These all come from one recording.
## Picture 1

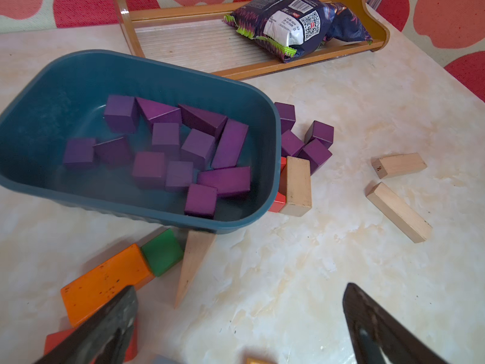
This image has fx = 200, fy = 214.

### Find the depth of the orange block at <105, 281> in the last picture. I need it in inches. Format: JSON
{"answer_in": 6.3}

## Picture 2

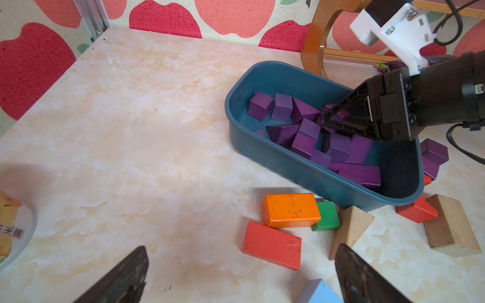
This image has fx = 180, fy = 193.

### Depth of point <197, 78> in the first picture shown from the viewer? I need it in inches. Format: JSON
{"answer_in": 9.1}

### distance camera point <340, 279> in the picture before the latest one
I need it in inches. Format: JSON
{"answer_in": 8.8}

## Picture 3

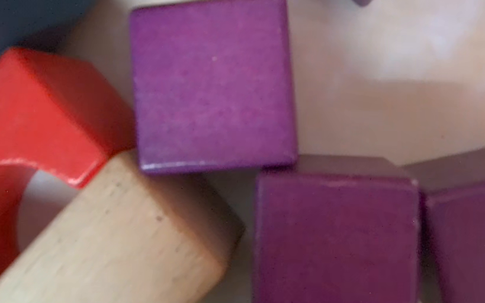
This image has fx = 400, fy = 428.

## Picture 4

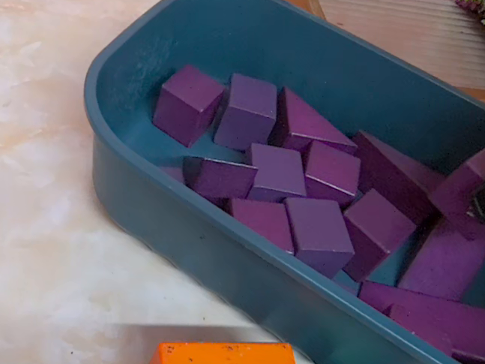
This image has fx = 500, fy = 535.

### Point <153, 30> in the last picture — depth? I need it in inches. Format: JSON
{"answer_in": 10.8}

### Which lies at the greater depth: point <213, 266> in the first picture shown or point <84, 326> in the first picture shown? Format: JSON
{"answer": "point <213, 266> in the first picture shown"}

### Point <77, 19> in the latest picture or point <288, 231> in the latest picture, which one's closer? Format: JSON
{"answer": "point <288, 231> in the latest picture"}

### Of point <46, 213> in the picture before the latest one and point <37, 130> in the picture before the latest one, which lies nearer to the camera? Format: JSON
{"answer": "point <37, 130> in the picture before the latest one"}

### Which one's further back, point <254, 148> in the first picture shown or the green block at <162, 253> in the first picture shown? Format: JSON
{"answer": "point <254, 148> in the first picture shown"}

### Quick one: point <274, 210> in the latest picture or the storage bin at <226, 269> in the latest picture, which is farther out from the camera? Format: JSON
{"answer": "point <274, 210> in the latest picture"}

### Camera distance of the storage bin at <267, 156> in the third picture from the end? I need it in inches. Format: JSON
{"answer_in": 9.2}

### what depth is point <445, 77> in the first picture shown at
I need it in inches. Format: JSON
{"answer_in": 18.1}

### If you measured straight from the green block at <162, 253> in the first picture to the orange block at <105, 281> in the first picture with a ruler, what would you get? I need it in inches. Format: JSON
{"answer_in": 1.8}

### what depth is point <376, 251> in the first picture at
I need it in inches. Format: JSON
{"answer_in": 9.7}

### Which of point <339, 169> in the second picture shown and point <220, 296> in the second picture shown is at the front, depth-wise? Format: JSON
{"answer": "point <220, 296> in the second picture shown"}

